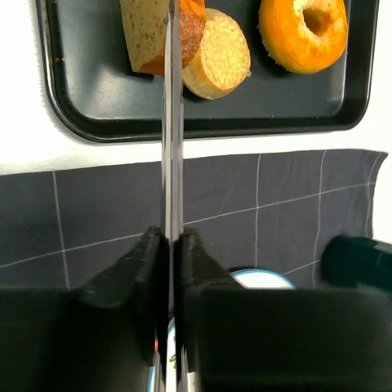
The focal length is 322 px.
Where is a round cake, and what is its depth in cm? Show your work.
Position in the image: (215, 57)
Edges: (205, 98), (235, 22)
Apparent size = √((235 - 205)² + (98 - 22)²) = 82 px
True size ≈ 6.1 cm
Distance from the camera = focal length × true size / apparent size = 322 × 6.1 / 82 = 24.0 cm
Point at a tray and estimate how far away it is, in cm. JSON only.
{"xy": [94, 110], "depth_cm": 24.1}
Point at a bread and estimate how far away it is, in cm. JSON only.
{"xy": [146, 28], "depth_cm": 20.7}
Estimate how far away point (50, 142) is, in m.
0.231
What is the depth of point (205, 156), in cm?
29.6
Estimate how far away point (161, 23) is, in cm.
19.5
